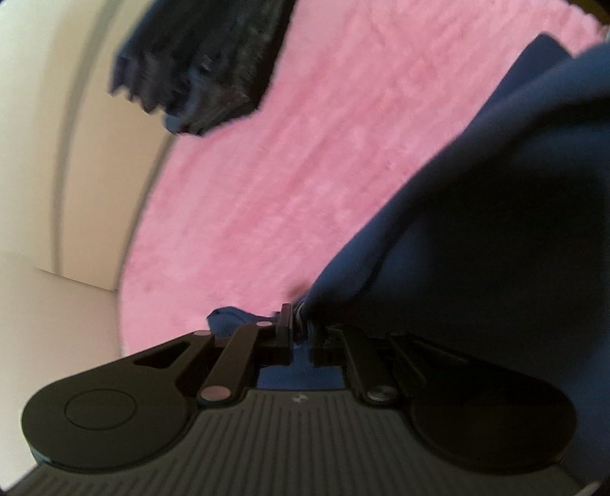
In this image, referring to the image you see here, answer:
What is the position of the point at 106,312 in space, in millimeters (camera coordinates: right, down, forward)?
(-972, 323, 1138)

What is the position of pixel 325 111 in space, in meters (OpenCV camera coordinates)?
(0.023, -0.132, 0.254)

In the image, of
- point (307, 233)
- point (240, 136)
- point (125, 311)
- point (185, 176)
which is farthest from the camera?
point (125, 311)

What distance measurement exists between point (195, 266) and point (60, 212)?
861mm

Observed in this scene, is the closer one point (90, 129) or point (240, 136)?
point (240, 136)

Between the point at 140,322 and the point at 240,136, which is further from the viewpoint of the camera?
the point at 140,322

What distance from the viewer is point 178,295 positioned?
445mm

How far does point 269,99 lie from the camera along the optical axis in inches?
13.26

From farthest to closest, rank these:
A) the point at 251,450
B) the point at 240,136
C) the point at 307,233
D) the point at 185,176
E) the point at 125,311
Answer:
the point at 125,311 > the point at 185,176 > the point at 240,136 > the point at 307,233 > the point at 251,450

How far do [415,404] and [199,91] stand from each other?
1.485ft

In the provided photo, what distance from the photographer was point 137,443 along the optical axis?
42 mm

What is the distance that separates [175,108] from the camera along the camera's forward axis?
0.42 meters

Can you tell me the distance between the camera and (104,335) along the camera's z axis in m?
1.06

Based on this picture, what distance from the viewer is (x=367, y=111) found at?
8.50 inches

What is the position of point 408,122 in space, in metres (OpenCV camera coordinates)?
(0.079, -0.093, 0.186)

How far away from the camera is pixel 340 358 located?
98 millimetres

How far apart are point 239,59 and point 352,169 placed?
0.923 feet

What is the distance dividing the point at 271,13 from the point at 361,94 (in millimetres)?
273

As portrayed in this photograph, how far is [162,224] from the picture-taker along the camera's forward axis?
23.14 inches

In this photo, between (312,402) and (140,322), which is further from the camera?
(140,322)

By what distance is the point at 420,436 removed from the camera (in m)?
0.05

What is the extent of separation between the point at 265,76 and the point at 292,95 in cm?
9.2
